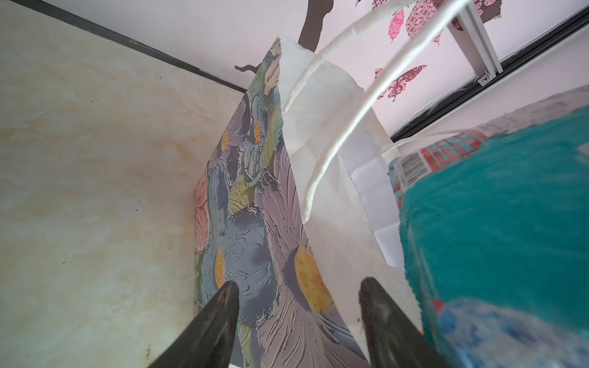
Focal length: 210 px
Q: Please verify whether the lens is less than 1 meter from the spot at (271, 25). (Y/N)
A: Y
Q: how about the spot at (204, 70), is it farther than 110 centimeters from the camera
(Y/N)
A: N
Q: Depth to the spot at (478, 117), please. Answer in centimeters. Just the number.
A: 73.2
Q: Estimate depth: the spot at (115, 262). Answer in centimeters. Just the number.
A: 25.0
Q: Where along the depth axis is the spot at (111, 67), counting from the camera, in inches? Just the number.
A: 13.7
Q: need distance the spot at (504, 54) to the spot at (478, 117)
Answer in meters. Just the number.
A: 0.185
